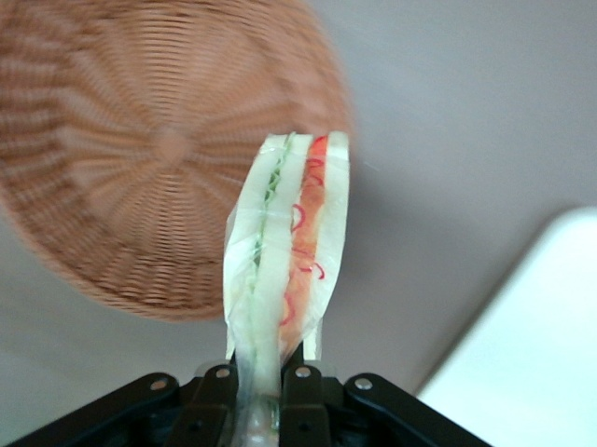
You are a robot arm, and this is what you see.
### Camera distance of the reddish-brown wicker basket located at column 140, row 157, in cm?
31.7 cm

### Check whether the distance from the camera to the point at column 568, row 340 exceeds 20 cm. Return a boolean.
true

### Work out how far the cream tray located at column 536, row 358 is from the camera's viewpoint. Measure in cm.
34.0 cm

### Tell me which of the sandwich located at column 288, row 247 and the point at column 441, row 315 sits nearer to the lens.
the sandwich located at column 288, row 247

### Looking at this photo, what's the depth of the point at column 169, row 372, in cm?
40.2 cm

